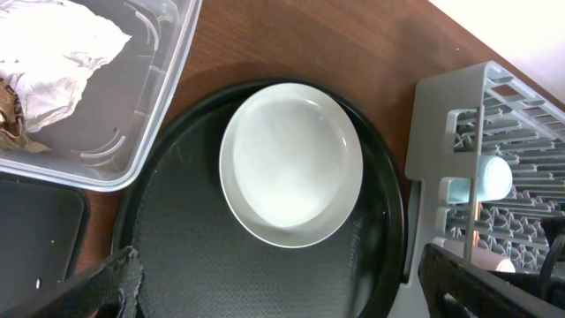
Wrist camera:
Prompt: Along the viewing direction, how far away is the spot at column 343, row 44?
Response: 0.403 m.

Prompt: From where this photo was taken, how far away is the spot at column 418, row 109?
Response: 0.448 m.

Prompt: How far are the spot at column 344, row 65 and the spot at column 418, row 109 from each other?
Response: 0.144 m.

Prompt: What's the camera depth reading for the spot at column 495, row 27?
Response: 0.524 m.

